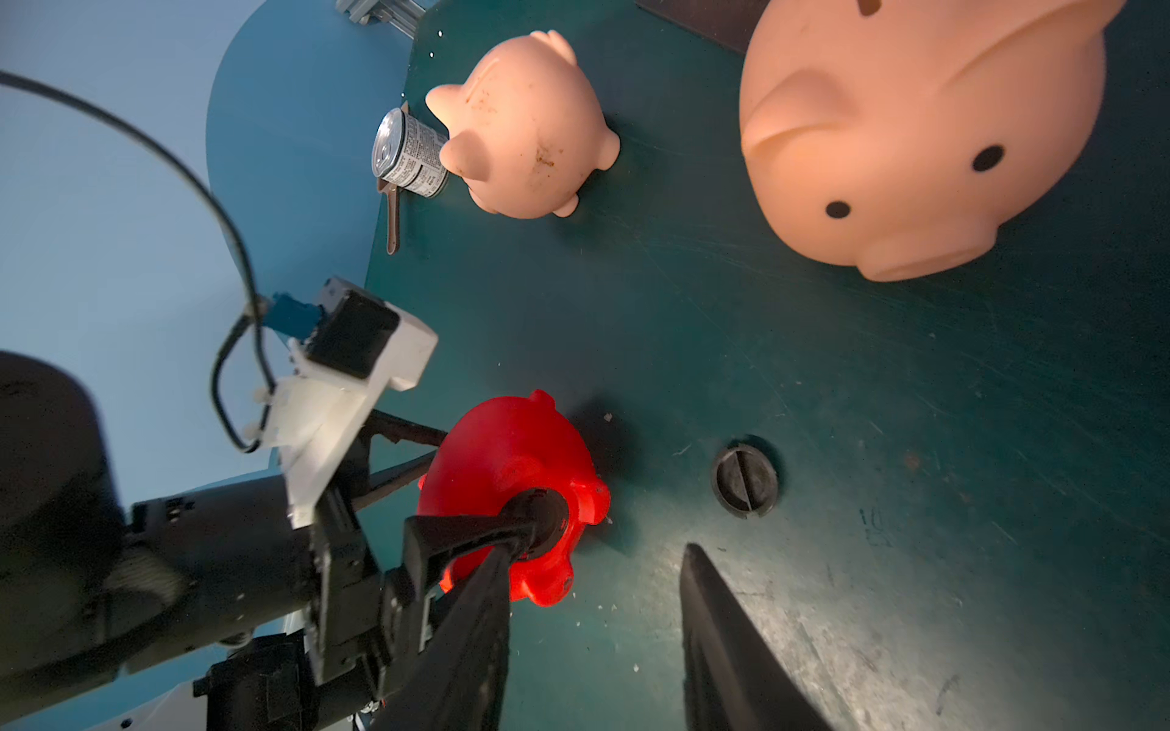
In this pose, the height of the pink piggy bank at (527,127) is 10.5 centimeters.
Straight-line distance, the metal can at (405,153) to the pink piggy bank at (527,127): 25.9 centimeters.
